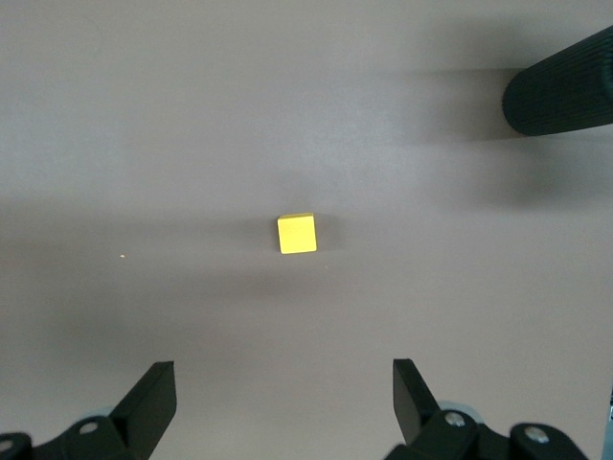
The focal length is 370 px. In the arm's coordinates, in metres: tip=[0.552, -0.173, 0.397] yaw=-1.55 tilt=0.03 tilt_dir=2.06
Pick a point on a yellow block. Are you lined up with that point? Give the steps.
Yellow block: pixel (297, 227)
Going straight down, the gripper lands at: (305, 241)
Gap right in the image ≈ -0.012 m
Gap up in the image ≈ 0.020 m
Image right, in the arm's axes = (cos(yaw), sin(yaw)) = (cos(-1.55), sin(-1.55)) = (0.021, -1.000)
Image up, in the arm's axes = (-sin(yaw), cos(yaw)) = (1.000, 0.021)
Move = gap right × image right + gap up × image up = -0.012 × (0.021, -1.000) + 0.020 × (1.000, 0.021) = (0.020, 0.012) m
Target = tip + move = (0.552, -0.173) + (0.020, 0.012) = (0.572, -0.161) m
Distance to move = √(0.020² + 0.012²) = 0.023 m
Lined up (within 0.02 m)? 0.023 ≥ 0.02, so no
